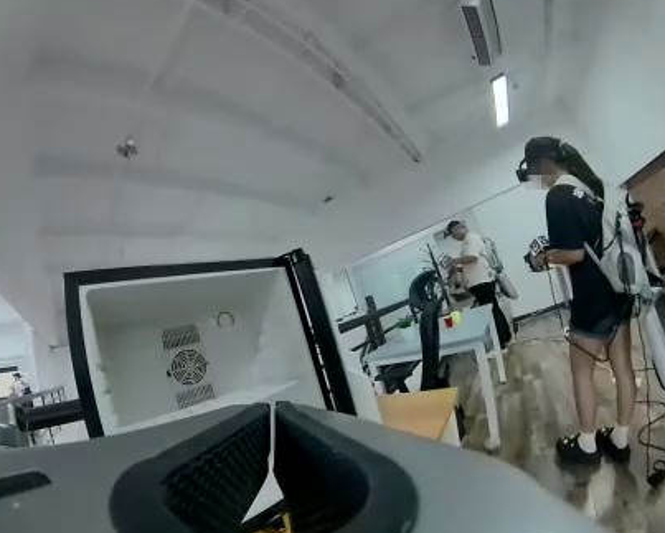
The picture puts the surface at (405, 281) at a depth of 4.74 metres.
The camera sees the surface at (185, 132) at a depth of 2.33 metres.
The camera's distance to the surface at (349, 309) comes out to 5.13 metres.
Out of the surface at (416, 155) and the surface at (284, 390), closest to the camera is the surface at (284, 390).
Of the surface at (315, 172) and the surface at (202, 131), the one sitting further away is the surface at (315, 172).
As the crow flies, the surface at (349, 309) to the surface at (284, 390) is 4.75 metres.
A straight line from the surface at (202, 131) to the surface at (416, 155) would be 3.66 metres long.
